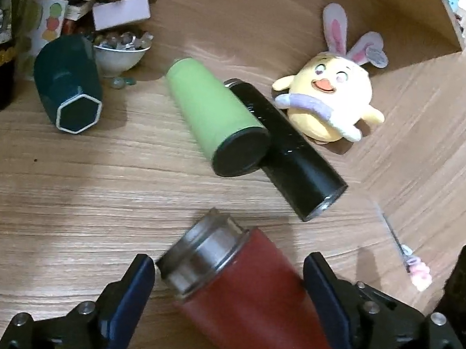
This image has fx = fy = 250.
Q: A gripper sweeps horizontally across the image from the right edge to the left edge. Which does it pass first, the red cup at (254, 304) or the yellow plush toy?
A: the yellow plush toy
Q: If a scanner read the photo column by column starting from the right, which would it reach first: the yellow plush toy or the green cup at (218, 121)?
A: the yellow plush toy
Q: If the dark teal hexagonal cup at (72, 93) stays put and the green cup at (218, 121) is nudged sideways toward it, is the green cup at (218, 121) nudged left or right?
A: left
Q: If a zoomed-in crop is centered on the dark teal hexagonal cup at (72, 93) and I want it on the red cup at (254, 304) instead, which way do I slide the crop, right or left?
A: right
